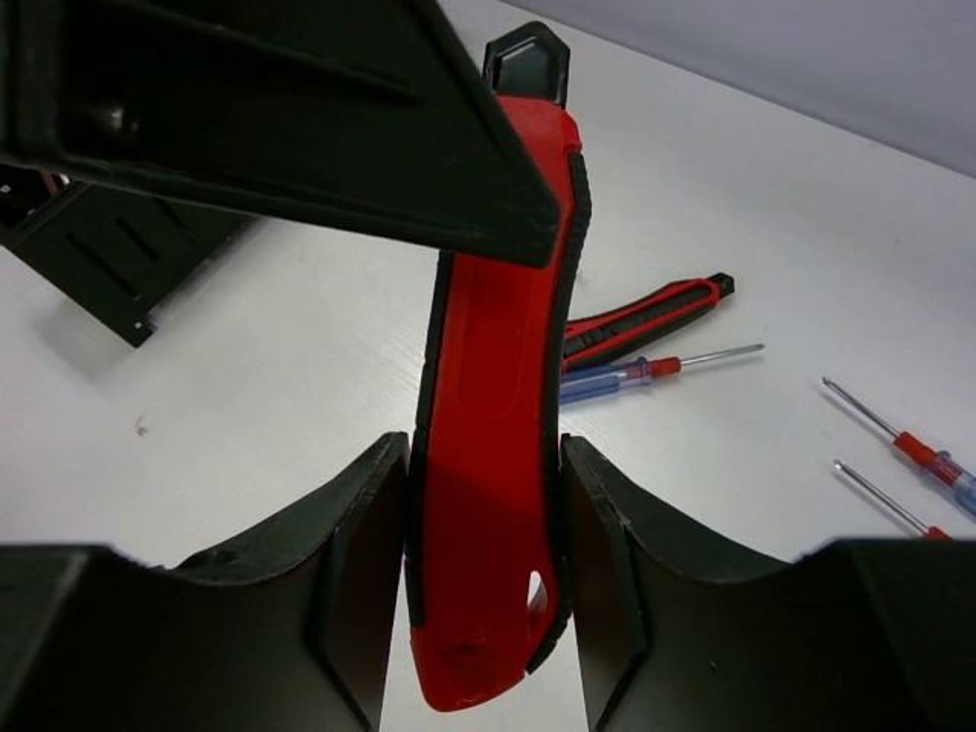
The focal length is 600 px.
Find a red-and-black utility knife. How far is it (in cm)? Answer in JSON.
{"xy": [482, 537], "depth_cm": 13.1}
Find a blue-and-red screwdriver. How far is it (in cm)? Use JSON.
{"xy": [937, 465], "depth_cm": 35.7}
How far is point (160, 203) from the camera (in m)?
0.448
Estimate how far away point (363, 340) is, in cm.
46.8
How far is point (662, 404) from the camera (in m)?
0.413
